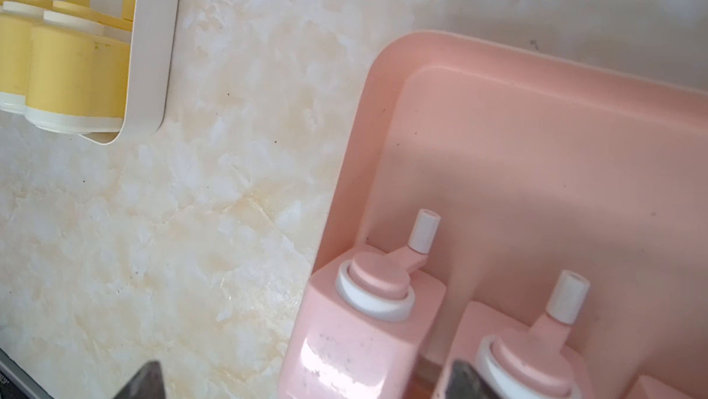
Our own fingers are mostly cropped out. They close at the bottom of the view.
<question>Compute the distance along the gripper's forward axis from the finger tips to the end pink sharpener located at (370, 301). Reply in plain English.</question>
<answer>About 5.9 centimeters, forward only.</answer>
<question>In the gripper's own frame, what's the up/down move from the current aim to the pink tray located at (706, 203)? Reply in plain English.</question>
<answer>It's 0.1 centimeters up.</answer>
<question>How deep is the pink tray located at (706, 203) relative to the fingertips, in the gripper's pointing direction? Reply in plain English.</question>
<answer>8.0 centimeters forward.</answer>
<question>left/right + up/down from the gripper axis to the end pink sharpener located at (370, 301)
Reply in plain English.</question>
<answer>You'd move 2.6 centimeters right and 3.1 centimeters down.</answer>
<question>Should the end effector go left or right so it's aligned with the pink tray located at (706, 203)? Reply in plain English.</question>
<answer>Right.</answer>
